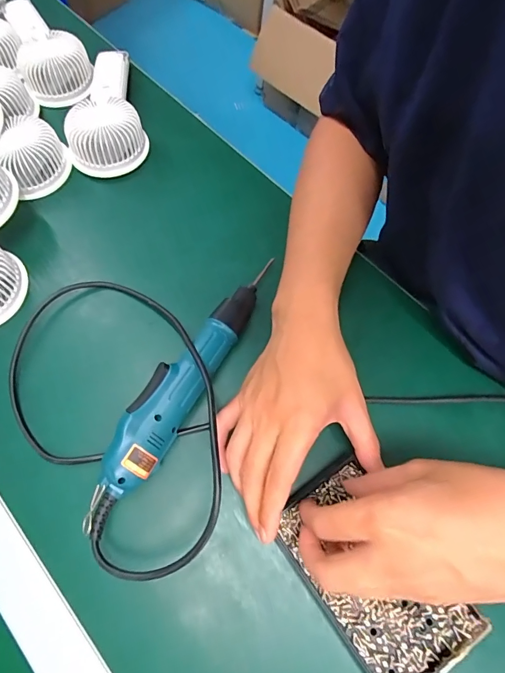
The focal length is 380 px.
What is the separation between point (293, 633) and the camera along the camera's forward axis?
346 millimetres

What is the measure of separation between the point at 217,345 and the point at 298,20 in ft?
4.14

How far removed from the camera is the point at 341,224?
34.6cm

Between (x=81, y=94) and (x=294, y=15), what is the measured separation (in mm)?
976

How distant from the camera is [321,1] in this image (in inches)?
40.96

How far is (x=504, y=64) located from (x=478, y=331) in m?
0.19

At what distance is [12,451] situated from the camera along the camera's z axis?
315mm

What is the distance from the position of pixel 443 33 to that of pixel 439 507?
0.27m

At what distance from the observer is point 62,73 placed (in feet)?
1.35

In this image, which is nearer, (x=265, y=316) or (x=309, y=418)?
(x=309, y=418)

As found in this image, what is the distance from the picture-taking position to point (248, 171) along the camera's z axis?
430 millimetres

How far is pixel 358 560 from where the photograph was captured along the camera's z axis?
0.23m

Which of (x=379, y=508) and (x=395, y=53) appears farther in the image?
(x=395, y=53)

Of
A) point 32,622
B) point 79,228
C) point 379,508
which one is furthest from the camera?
point 79,228

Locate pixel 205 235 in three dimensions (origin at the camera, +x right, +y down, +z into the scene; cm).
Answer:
(-5.3, -10.9, 40.0)

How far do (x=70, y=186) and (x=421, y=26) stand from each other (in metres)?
0.34

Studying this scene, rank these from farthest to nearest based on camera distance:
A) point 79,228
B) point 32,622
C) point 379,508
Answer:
1. point 79,228
2. point 32,622
3. point 379,508

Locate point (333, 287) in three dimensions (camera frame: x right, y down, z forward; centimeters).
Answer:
(6.4, -4.2, 32.5)

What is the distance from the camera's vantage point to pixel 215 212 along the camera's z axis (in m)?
0.41

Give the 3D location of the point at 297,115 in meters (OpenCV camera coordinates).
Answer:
(0.145, -0.776, 1.345)

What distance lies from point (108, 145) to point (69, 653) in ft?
1.49

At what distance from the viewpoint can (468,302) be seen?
32.4cm

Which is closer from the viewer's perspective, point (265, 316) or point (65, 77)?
point (265, 316)
